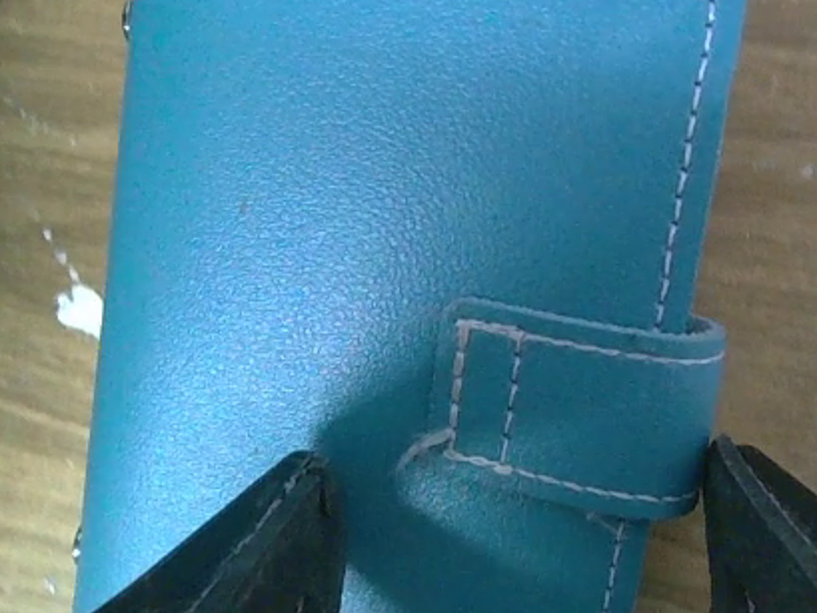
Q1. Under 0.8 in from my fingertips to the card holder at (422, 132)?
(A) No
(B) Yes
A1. (A)

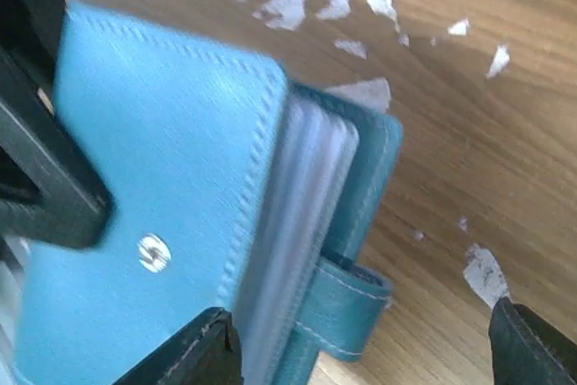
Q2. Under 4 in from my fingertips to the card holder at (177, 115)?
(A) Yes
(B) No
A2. (A)

